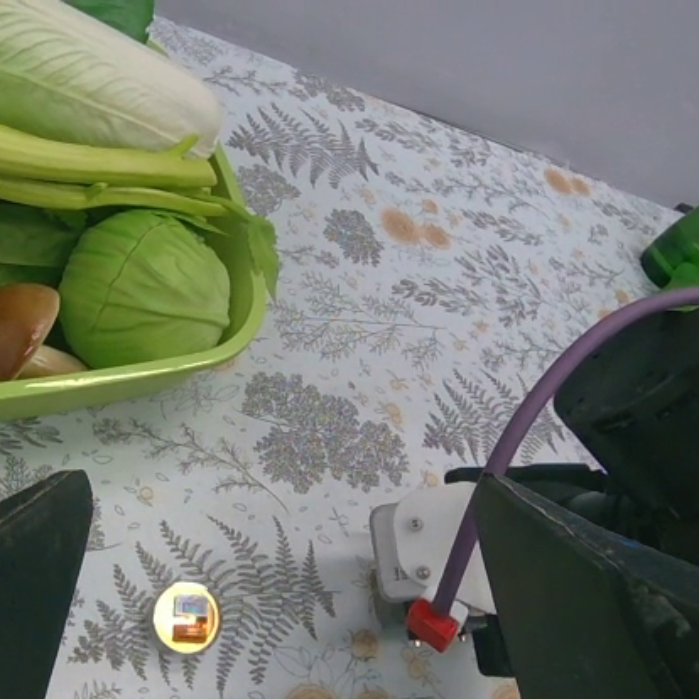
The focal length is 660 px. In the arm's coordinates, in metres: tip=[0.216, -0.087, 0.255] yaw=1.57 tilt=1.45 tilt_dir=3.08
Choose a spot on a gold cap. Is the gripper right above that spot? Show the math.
Gold cap: at (188, 612)
Where the gripper would land: (75, 668)
Offset right in the image ≈ 0.051 m
Offset up in the image ≈ 0.031 m
Image right, in the arm's axes = (cos(yaw), sin(yaw)) = (cos(1.57), sin(1.57)) = (0.001, 1.000)
Image up, in the arm's axes = (-sin(yaw), cos(yaw)) = (-1.000, 0.001)
Move = offset right × image right + offset up × image up = 0.051 × (0.001, 1.000) + 0.031 × (-1.000, 0.001) = (-0.031, 0.051) m
New position = tip + move = (0.216, -0.087) + (-0.031, 0.051) = (0.185, -0.036) m
Distance to move = √((-0.031)² + 0.051²) = 0.060 m
Lined up (within 0.02 m)? 0.060 ≥ 0.02, so no
